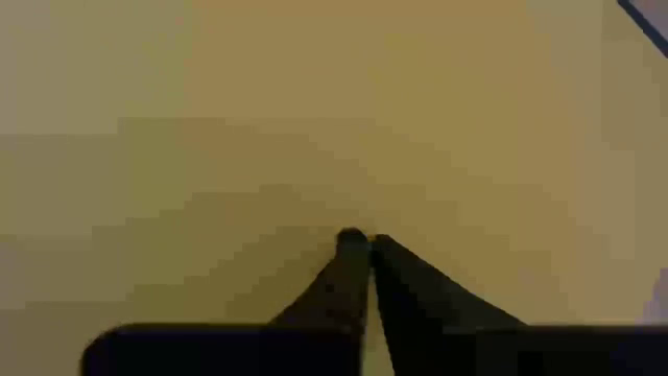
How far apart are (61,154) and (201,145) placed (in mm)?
34

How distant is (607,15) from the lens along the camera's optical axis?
124 millimetres

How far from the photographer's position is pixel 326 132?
0.330ft

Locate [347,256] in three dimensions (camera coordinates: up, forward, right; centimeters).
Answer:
(-1.7, 8.7, 0.3)

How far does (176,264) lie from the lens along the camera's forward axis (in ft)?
0.299

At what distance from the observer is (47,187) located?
8.3 cm

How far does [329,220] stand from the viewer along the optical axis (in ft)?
0.330

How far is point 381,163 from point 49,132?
0.088m

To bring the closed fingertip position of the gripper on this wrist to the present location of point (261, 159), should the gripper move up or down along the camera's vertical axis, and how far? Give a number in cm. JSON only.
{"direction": "up", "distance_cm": 2.8}

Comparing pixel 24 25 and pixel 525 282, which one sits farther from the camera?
pixel 525 282

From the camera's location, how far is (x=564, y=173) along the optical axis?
12.4 cm

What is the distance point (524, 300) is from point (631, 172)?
6.9 cm

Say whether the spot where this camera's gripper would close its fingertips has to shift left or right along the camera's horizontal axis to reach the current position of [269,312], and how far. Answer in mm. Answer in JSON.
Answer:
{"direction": "left", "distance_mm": 30}

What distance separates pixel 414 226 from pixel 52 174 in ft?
0.328

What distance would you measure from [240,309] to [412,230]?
0.057 m

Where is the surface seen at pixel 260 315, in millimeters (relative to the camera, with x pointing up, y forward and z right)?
(-36, 99, -22)

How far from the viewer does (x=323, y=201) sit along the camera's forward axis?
0.100 m

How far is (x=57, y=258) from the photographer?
8.4 centimetres

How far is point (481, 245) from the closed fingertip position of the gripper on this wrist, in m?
0.039

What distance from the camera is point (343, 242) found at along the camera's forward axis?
0.096 m

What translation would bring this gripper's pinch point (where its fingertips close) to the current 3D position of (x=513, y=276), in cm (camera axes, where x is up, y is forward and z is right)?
(-1.1, 0.9, 5.2)

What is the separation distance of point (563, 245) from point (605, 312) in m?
0.032

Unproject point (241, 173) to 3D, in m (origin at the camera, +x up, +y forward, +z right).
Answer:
(0.005, 0.094, -0.027)

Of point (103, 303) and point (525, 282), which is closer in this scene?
point (103, 303)
